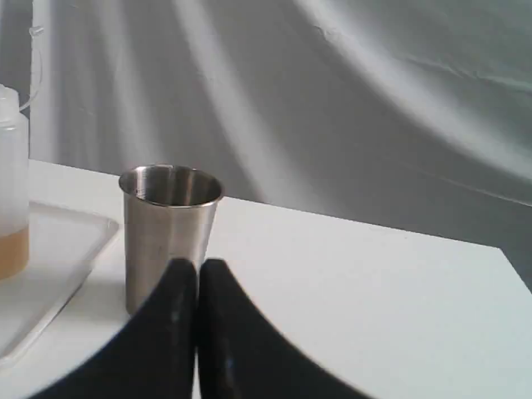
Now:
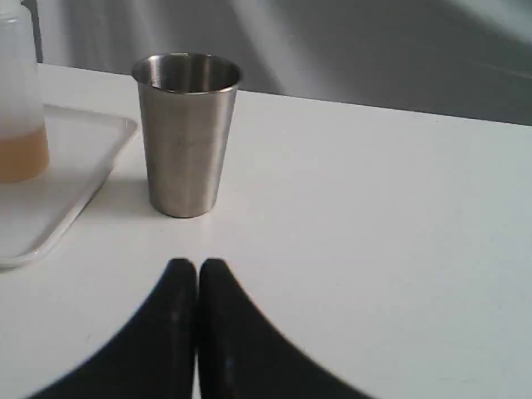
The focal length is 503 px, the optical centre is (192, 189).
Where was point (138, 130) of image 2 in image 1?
[120, 232]
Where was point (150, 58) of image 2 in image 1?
[137, 169]
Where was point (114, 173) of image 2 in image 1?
[93, 275]
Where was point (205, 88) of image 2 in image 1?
[187, 201]
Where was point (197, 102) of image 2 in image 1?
[179, 215]
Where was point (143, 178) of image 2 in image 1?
[121, 282]
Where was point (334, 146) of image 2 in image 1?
[309, 257]
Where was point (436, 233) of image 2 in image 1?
[406, 354]
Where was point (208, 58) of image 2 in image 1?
[192, 172]
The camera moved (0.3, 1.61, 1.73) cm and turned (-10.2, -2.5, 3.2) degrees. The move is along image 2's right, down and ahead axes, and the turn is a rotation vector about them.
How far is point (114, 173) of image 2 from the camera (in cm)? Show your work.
In image 1: (93, 275)
Lens distortion: small
With the camera's turn undone = (93, 275) rotated by (10.2, 2.5, -3.2) degrees = (119, 189)
Shift in y = 189 - 173 = 16 px
Pixels from centre = 189 - 189 = 0 px
Depth = (focal length · move down - pixels from centre · move ahead) / shift = (503 · 1.61 - 0 · 1.73) / 16 = (809.83 - 0) / 16 = 809.83 / 16 = 50.6 cm
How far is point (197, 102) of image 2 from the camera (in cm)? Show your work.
In image 1: (179, 215)
Lens distortion: small
With the camera's turn undone = (179, 215) rotated by (10.2, 2.5, -3.2) degrees = (200, 125)
Shift in y = 125 - 102 = 23 px
Pixels from centre = 125 - 189 = -64 px
Depth = (focal length · move down - pixels from centre · move ahead) / shift = (503 · 1.61 - (-64) · 1.73) / 23 = (809.83 - (-110.72)) / 23 = 920.55 / 23 = 40.0 cm
